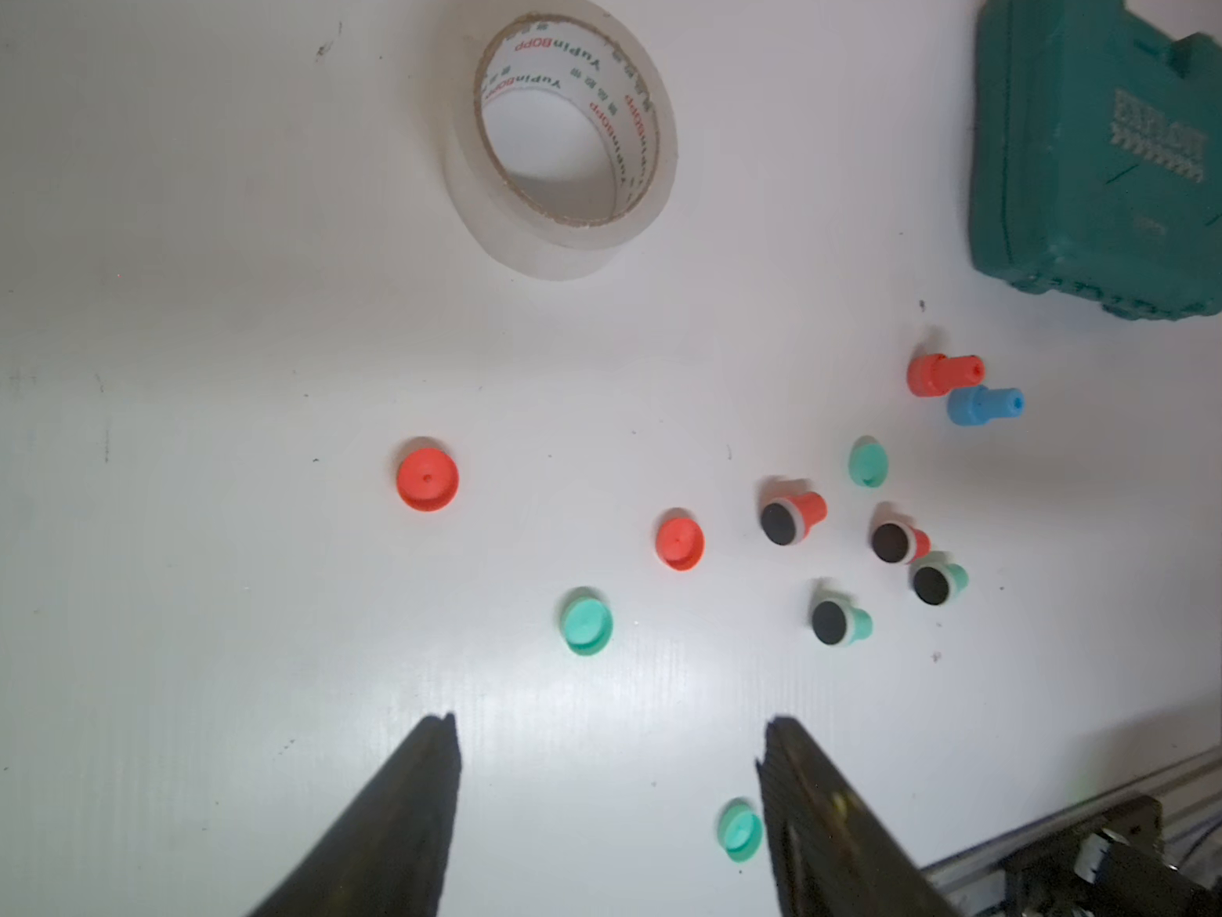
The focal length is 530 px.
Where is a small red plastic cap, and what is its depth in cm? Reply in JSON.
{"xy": [428, 472], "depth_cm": 23.6}
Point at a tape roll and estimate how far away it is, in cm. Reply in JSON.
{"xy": [543, 41], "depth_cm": 22.4}
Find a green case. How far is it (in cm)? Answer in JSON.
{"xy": [1111, 110], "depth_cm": 34.2}
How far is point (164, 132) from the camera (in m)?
0.20
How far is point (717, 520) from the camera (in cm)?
29.5
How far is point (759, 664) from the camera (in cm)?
30.6
